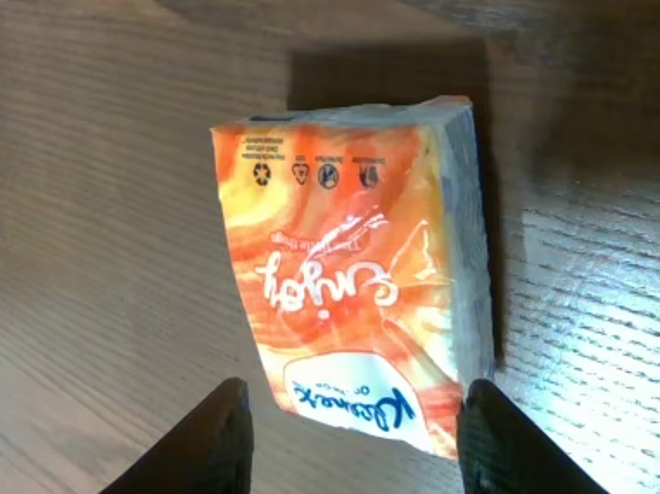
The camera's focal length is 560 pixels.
How far would the fingers have to move in a straight line to touch the packet?
A. 4.0 centimeters
B. 5.8 centimeters
Answer: A
